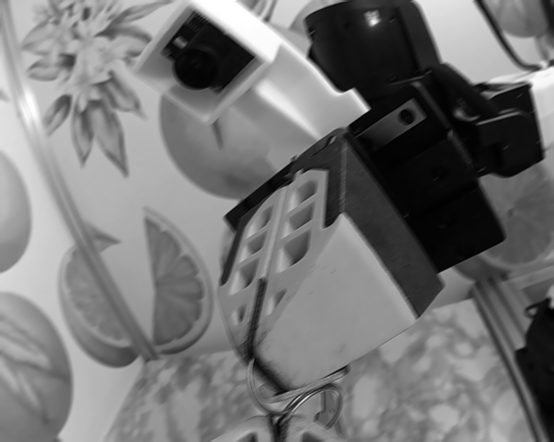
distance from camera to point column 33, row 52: 577mm
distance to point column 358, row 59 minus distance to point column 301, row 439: 117mm
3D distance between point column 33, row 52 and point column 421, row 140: 780mm
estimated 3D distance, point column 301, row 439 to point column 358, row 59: 186mm
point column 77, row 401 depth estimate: 566mm
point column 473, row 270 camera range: 646mm
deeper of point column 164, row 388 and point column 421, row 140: Point column 164, row 388
